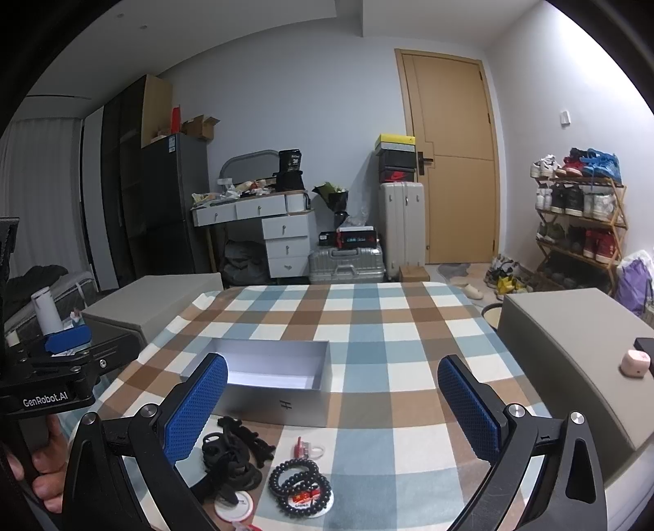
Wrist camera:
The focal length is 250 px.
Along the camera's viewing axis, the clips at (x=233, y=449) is 0.2 metres out.
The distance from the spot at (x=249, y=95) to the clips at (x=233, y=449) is 2.6 metres.
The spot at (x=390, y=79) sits 1.7 metres from the camera.
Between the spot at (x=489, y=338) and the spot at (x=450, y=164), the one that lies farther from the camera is the spot at (x=450, y=164).
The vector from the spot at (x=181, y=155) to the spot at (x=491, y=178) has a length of 2.8 metres.
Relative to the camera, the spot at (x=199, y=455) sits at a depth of 0.2 metres.
